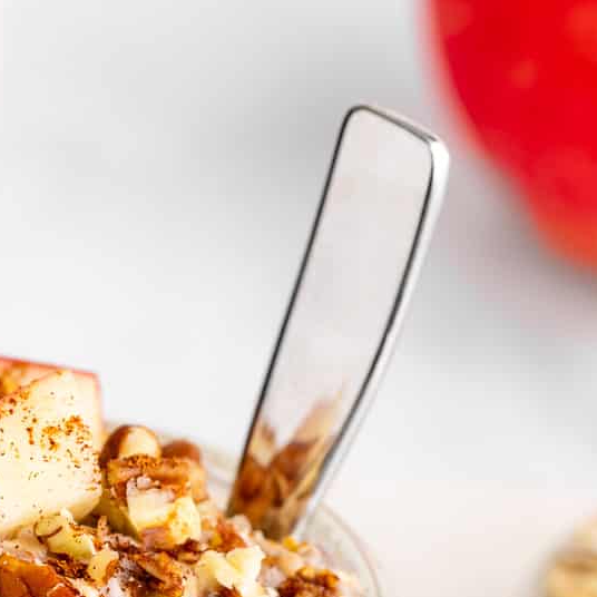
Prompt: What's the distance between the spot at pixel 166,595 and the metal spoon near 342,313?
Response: 4.9cm.

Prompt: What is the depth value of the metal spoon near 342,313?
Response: 43.2cm.

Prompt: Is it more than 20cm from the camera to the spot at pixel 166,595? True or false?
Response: True.

